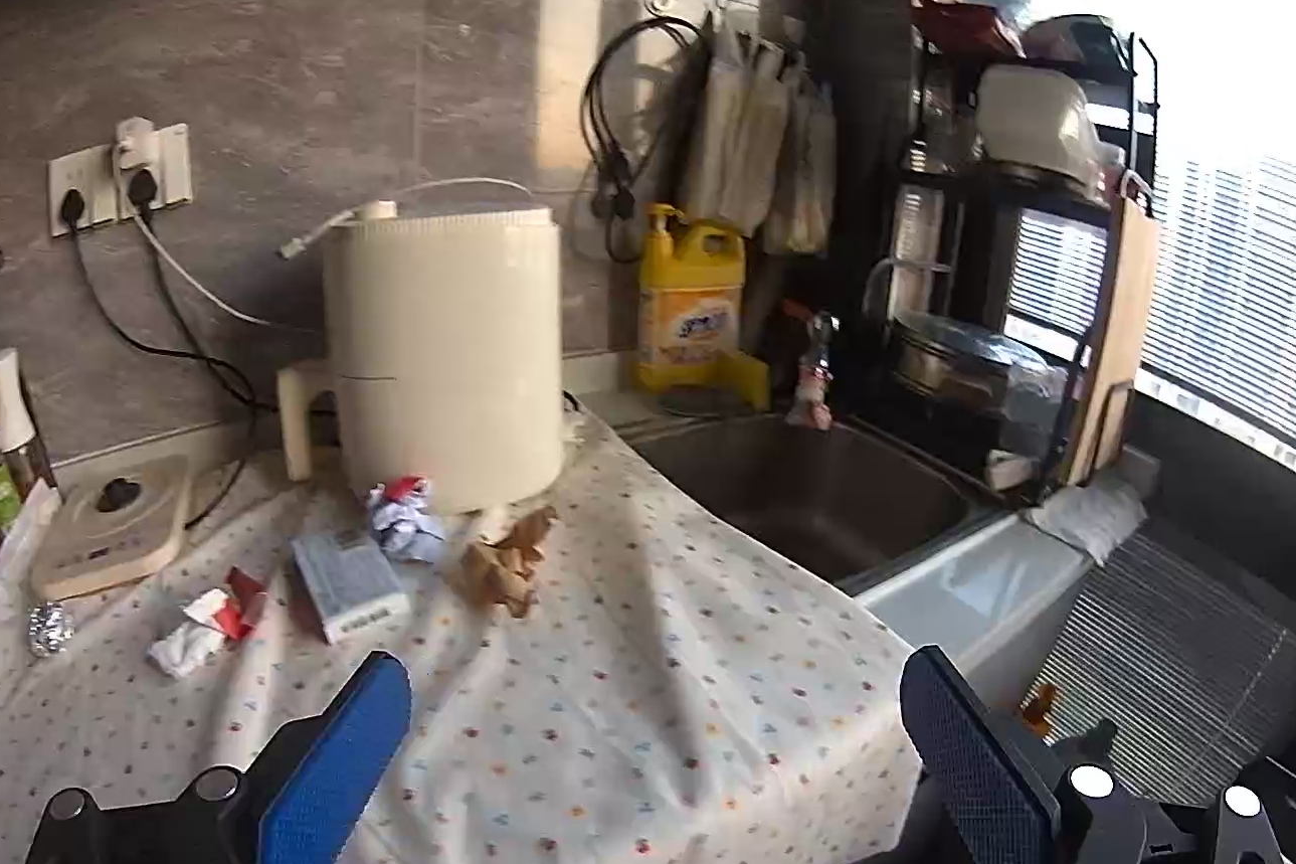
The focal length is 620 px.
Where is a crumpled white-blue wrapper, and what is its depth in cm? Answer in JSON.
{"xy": [404, 522], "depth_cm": 44.4}
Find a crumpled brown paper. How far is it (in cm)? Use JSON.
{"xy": [508, 565], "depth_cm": 41.9}
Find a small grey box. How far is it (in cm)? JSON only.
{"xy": [348, 585], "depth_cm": 39.3}
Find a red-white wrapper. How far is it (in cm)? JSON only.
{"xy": [204, 629], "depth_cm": 33.9}
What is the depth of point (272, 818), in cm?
6.1
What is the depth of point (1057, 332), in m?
0.749
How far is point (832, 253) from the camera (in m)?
0.810
